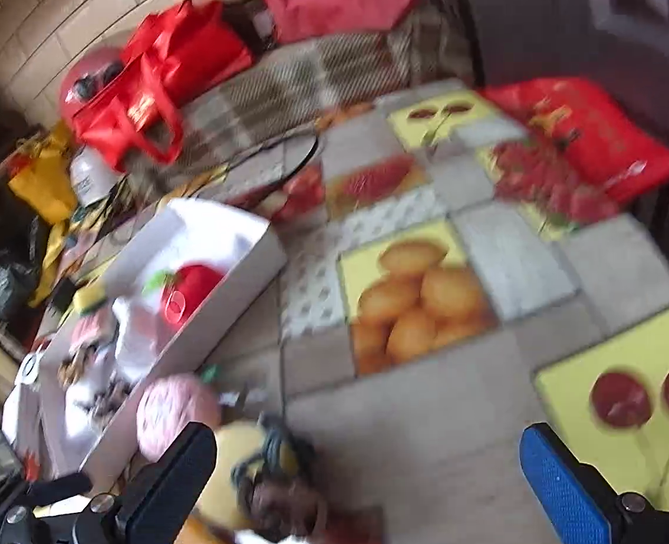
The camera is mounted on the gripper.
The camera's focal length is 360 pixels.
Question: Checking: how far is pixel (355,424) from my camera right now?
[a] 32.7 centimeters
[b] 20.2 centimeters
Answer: b

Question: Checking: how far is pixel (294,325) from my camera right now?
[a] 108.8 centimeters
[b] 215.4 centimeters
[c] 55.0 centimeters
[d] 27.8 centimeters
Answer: d

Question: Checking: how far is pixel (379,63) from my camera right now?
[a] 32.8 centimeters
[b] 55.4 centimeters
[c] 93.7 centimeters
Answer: b

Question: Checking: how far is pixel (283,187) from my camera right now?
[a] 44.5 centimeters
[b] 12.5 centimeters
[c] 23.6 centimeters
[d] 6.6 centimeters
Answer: a

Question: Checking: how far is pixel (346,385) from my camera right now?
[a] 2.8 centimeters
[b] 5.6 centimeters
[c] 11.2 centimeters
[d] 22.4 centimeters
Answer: d

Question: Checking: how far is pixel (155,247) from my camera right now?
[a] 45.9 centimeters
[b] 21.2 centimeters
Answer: a

